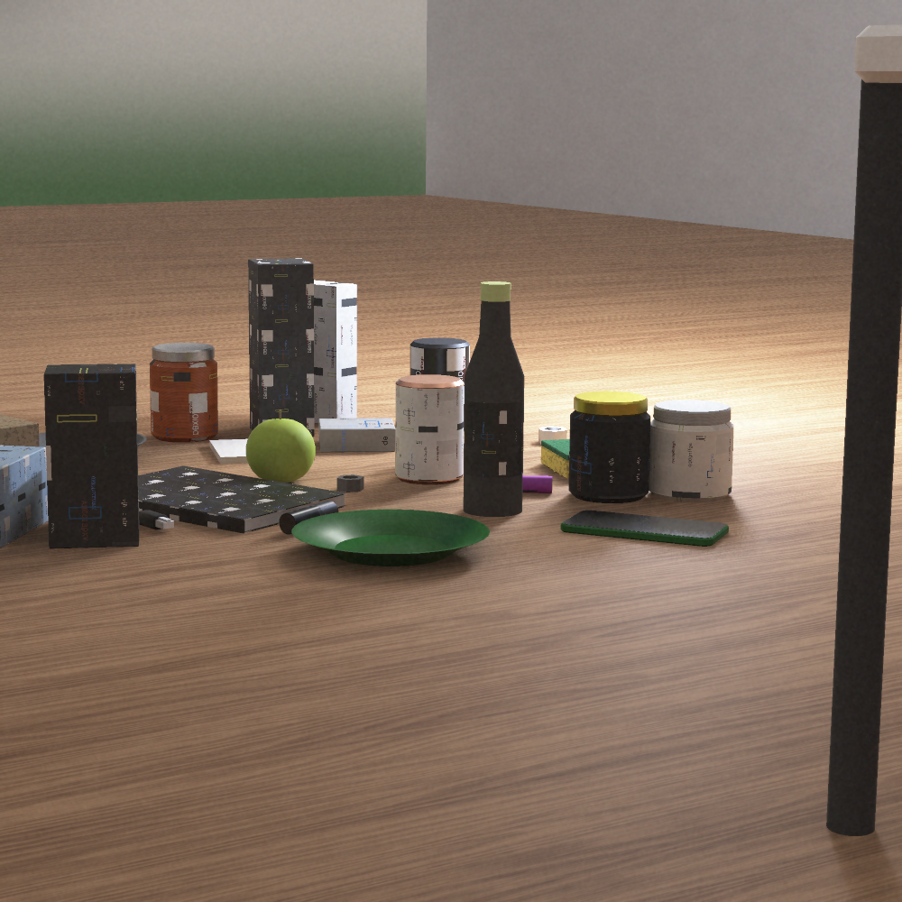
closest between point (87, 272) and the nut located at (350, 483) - The nut located at (350, 483).
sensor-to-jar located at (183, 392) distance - 2.3 m.
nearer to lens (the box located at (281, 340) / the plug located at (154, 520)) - The plug.
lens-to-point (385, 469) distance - 2.2 m.
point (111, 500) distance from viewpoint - 1.8 m.
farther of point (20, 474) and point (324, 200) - Point (324, 200).
